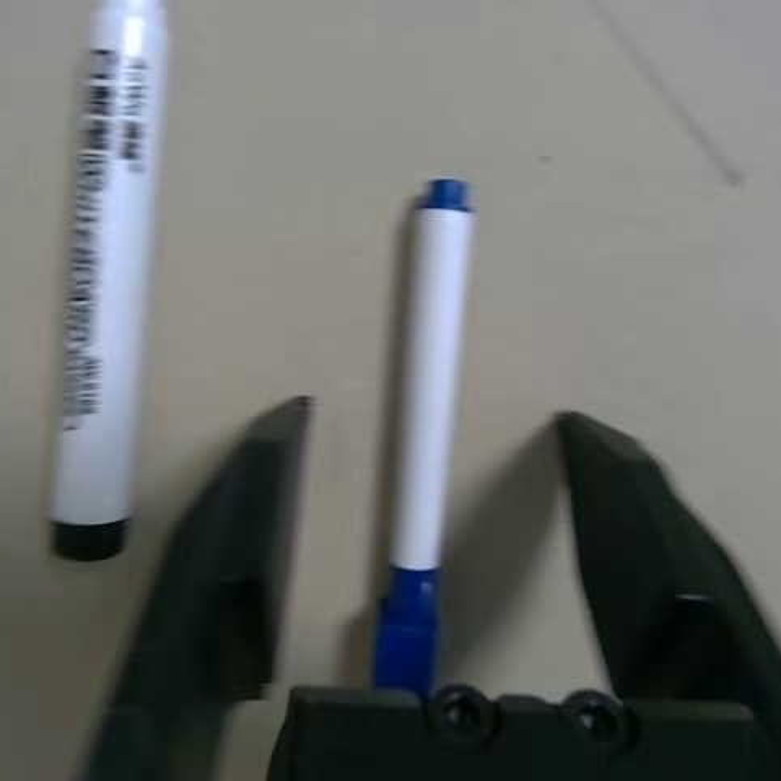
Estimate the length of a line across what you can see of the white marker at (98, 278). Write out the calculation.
Actual span: about 1.3 cm
Edge pixels: (71, 276), (147, 282)
Apparent span = sqrt((147 - 71)^2 + (282 - 276)^2) = 76 px
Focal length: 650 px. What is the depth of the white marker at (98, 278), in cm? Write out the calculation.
Distance = focal length * actual span / apparent span = 650 * 1.3 / 76 = 11.1 cm
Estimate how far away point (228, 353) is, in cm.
12.0
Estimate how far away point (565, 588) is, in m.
0.13
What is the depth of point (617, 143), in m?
0.11
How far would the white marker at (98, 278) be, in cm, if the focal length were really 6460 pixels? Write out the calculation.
Distance = focal length * actual span / apparent span = 6460 * 1.3 / 76 = 110.5 cm
